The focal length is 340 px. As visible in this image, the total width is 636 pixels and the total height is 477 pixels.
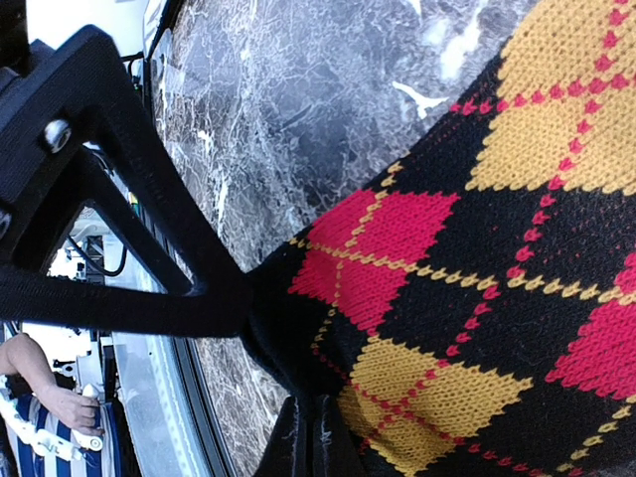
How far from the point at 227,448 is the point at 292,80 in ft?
0.604

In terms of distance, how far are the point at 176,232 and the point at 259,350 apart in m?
0.051

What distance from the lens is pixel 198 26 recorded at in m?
0.219

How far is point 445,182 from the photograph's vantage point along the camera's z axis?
0.064 meters

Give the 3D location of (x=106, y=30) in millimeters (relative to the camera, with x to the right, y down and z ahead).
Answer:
(-342, -353, 431)

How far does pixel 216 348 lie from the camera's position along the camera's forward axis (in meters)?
0.165

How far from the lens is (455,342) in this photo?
2.38 inches

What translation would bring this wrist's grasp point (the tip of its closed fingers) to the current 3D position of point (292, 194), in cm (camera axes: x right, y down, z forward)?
(-0.6, -6.7, 2.1)

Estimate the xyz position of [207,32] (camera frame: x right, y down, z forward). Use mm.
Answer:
(-70, -143, 199)

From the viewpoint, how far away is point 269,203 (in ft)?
0.413

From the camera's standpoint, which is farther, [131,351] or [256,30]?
[131,351]

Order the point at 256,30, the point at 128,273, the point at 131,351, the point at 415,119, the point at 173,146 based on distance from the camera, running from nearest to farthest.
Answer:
the point at 415,119 < the point at 256,30 < the point at 173,146 < the point at 128,273 < the point at 131,351

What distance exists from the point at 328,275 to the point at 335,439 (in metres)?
0.042

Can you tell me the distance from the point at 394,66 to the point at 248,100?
8.2 centimetres

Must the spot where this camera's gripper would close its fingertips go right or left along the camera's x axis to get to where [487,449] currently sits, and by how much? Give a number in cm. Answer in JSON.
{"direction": "right", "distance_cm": 3.5}

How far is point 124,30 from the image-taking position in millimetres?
443

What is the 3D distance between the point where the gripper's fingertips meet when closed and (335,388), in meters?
0.015

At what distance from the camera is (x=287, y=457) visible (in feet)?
0.208

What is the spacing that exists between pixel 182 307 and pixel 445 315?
58 millimetres

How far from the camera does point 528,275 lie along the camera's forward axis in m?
0.050

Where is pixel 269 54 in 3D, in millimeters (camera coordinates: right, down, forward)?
(-17, -79, 130)

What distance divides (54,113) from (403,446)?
10.6 centimetres

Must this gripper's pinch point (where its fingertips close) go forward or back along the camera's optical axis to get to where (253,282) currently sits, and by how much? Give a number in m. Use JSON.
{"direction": "forward", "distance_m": 0.017}

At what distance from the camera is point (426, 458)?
64 millimetres

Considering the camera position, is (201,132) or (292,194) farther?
(201,132)

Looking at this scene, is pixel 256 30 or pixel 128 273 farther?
pixel 128 273

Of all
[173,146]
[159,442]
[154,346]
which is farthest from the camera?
[159,442]
